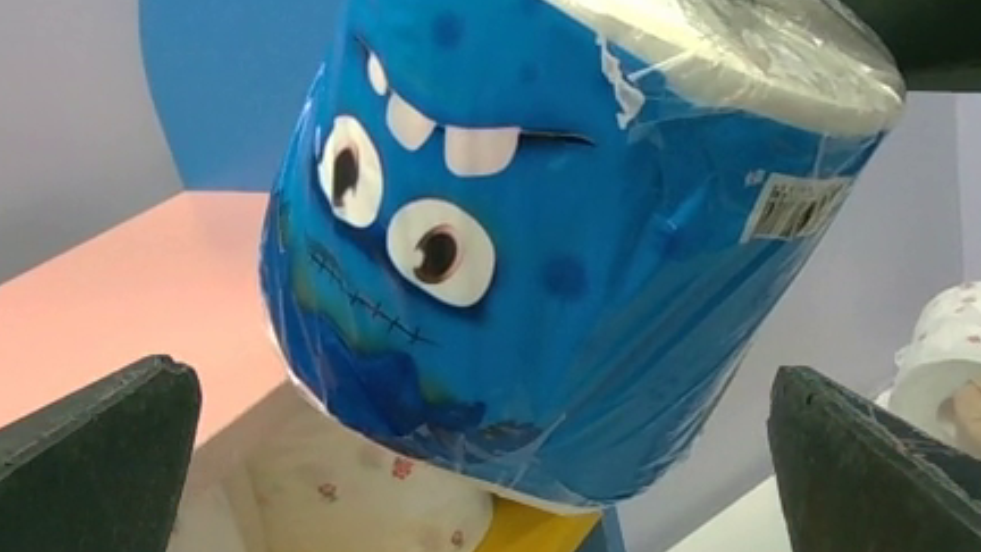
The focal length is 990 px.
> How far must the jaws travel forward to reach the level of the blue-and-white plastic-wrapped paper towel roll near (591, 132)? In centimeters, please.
3.6 centimeters.
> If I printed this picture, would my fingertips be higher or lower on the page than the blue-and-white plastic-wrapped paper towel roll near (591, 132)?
Lower.
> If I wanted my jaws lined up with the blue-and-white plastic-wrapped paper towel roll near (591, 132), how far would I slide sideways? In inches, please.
Right: 0.7 inches.
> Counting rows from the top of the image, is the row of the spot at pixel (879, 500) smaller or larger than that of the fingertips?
Larger.
